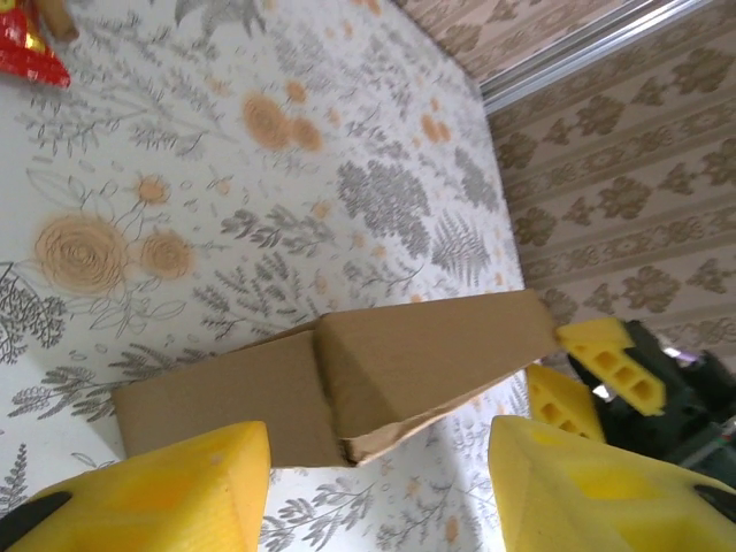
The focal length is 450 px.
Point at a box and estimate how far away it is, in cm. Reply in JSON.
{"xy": [340, 385], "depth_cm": 12.8}
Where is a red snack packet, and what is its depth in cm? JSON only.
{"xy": [27, 56], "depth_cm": 20.3}
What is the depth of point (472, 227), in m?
0.591
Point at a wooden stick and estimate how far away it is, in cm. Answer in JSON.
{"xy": [60, 23], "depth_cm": 21.3}
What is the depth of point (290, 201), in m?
0.338
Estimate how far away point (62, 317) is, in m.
0.203
